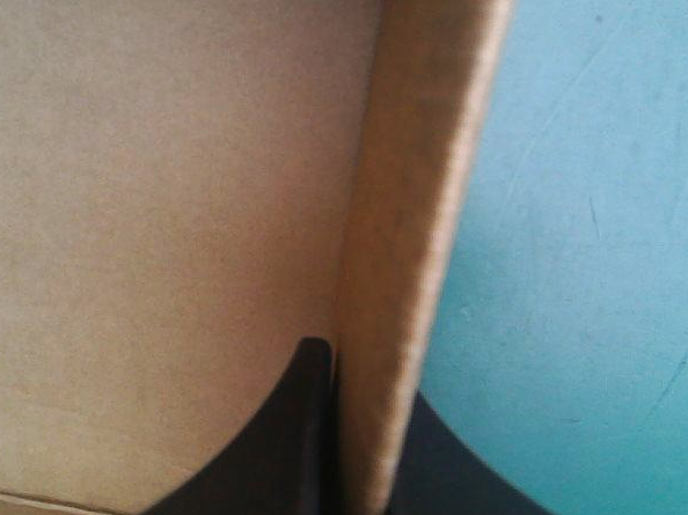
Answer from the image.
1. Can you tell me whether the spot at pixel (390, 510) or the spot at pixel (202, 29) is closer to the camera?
The spot at pixel (390, 510) is nearer the lens.
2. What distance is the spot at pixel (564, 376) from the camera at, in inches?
It's about 7.3 inches away.
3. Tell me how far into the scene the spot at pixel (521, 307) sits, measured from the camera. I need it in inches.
It's about 7.1 inches away.
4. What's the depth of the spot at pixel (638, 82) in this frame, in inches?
6.4 inches from the camera.
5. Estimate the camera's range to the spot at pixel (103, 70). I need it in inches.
Approximately 6.0 inches.
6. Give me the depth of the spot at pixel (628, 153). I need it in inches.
It's about 6.5 inches away.
